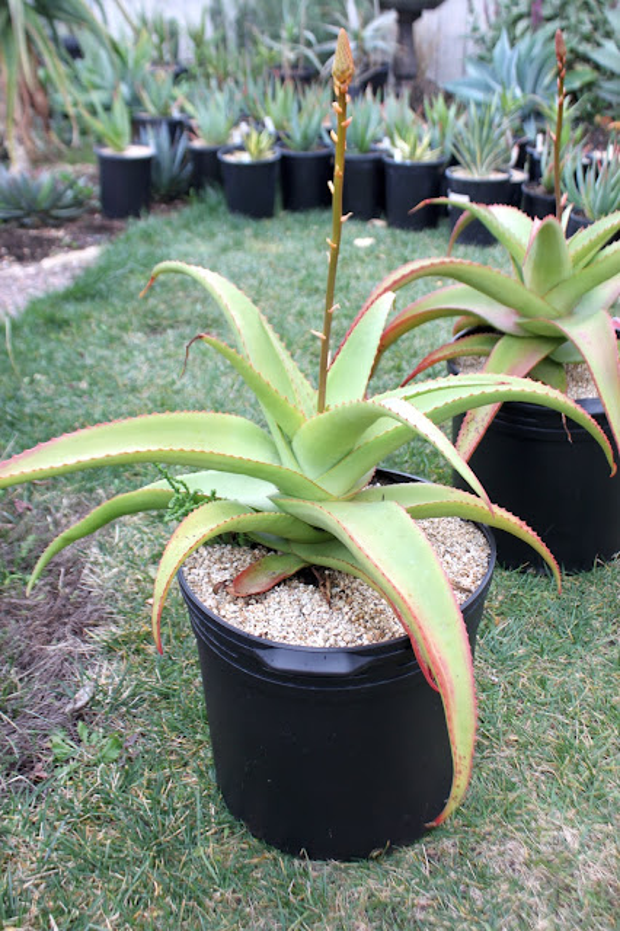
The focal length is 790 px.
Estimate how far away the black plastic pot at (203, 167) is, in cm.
519.1
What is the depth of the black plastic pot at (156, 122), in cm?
563.7
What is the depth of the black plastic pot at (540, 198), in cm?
416.4
